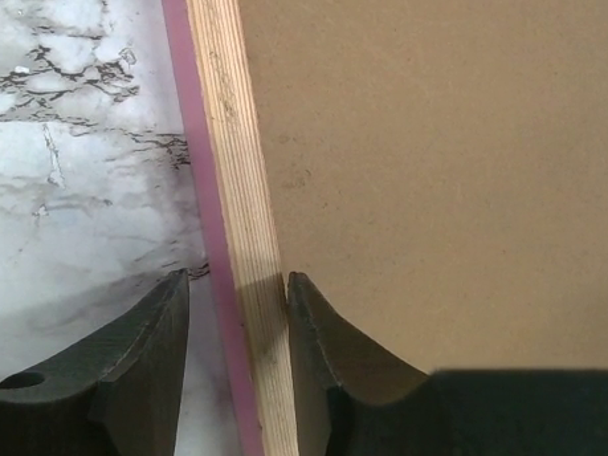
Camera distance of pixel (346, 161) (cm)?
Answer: 18 centimeters
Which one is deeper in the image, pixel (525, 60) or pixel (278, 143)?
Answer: Pixel (525, 60)
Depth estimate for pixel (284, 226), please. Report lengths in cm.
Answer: 17 centimeters
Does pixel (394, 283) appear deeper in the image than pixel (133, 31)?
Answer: Yes
